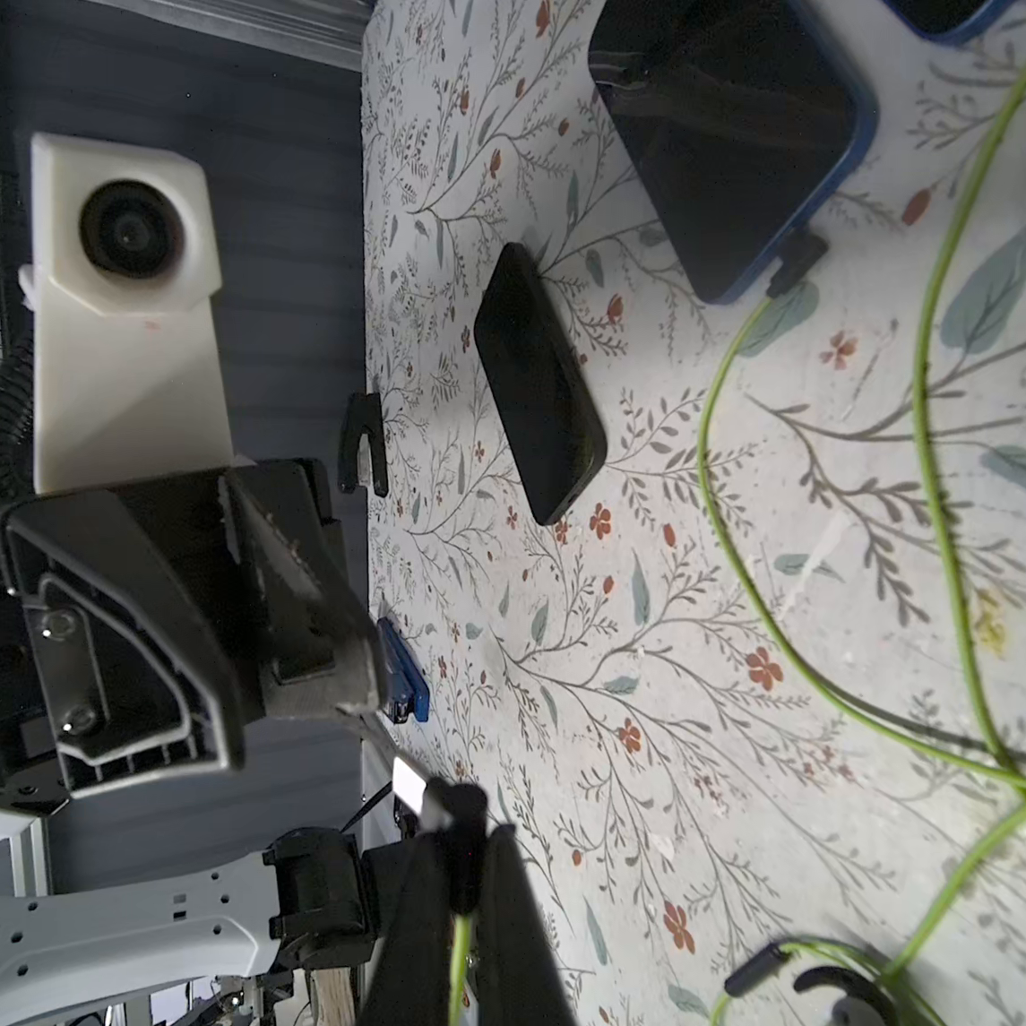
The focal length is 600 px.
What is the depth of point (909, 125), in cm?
16.2
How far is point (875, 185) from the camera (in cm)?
17.1
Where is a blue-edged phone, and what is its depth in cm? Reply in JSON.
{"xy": [742, 106], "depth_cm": 20.2}
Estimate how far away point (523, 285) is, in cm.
33.5
